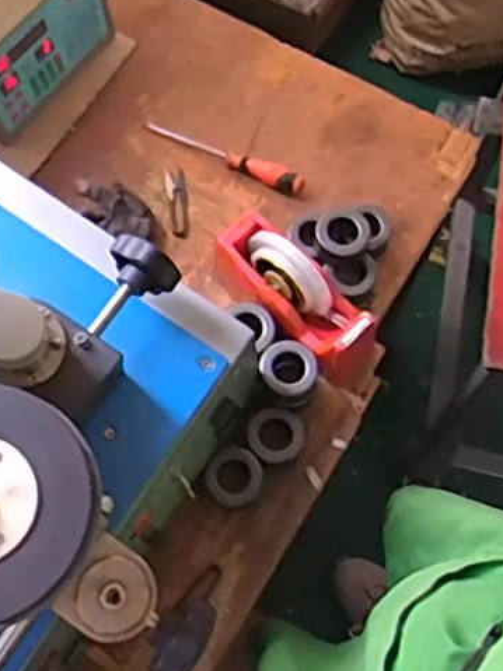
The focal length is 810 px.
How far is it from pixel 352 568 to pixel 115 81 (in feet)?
2.908

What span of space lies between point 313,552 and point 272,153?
29.85 inches

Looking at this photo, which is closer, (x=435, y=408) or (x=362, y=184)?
(x=362, y=184)

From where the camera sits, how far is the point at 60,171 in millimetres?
1013

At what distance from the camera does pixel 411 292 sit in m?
1.572

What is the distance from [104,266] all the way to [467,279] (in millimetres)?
818

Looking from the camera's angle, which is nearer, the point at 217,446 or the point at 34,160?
the point at 217,446

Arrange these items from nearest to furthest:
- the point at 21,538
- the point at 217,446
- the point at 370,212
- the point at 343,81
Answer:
the point at 21,538 < the point at 217,446 < the point at 370,212 < the point at 343,81

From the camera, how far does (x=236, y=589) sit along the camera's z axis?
33.04 inches

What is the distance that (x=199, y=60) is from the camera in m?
1.036

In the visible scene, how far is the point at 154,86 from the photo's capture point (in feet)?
3.391

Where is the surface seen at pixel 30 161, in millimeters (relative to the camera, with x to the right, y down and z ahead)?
(-279, -219, 993)

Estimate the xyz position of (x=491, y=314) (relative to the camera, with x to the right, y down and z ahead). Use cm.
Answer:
(26.7, -2.4, 91.2)

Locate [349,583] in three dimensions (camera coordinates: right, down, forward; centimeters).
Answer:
(16.5, 41.8, 140.6)

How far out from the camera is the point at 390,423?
143.9cm

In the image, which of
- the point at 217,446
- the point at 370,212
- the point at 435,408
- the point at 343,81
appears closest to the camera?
the point at 217,446

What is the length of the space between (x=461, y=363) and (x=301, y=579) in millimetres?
473

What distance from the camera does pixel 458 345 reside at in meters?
1.303

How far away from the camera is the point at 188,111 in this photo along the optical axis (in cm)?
102.0

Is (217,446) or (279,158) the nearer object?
(217,446)

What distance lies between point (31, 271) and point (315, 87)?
19.61 inches

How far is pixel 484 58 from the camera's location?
1647 mm

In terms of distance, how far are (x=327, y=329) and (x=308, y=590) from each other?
0.709 meters
